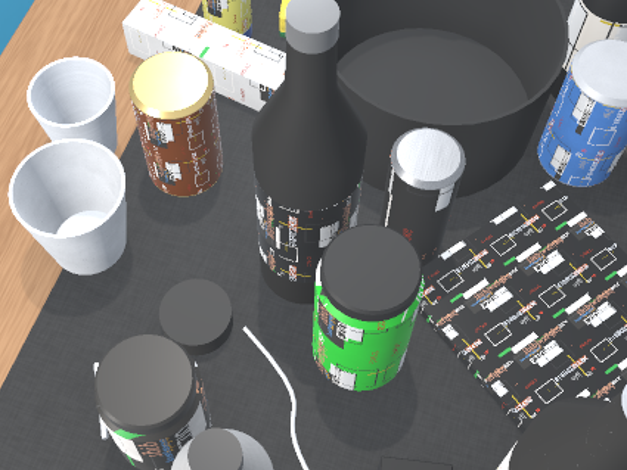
pixel (x=158, y=183) camera range (cm): 79
camera range to the jar near (x=365, y=305) (cm): 59
the cup near (x=75, y=100) distance from viewpoint (cm): 81
distance from camera to the box near (x=211, y=41) (cm): 82
viewer distance to pixel (x=465, y=86) (cm): 86
measured depth of pixel (x=372, y=199) (cm): 80
